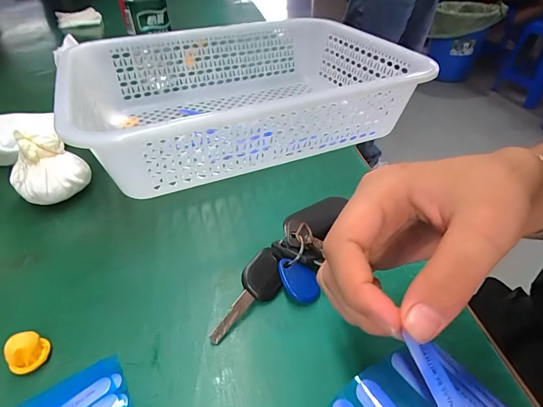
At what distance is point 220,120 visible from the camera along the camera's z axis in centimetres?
26.5

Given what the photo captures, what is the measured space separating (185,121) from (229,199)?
3.60 inches

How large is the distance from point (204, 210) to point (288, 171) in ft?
0.313

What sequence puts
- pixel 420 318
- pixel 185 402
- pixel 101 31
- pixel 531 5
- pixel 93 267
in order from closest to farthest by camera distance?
pixel 420 318 < pixel 185 402 < pixel 93 267 < pixel 101 31 < pixel 531 5

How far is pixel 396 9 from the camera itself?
886 millimetres

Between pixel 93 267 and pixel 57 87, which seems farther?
pixel 57 87

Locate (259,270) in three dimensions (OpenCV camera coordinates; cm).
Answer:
(-0.8, 4.5, 23.2)

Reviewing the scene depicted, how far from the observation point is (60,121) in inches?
10.06

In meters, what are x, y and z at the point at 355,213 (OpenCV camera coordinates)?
(0.037, 0.004, 0.150)

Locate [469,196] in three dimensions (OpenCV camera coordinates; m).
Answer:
(0.084, -0.003, 0.146)

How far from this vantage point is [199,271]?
255 mm

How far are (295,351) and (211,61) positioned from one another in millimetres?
397

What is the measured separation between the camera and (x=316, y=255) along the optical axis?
0.244 metres

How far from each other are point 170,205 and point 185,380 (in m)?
0.159

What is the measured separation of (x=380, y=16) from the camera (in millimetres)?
892

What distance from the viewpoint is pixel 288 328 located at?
217mm

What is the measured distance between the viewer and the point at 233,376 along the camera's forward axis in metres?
0.195

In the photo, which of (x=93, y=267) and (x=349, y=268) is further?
(x=93, y=267)

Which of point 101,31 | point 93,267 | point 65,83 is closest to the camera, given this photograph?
point 93,267

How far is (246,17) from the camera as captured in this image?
1.020m

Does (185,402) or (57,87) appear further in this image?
(57,87)

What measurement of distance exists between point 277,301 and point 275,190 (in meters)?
0.123

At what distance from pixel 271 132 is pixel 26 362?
0.236 meters
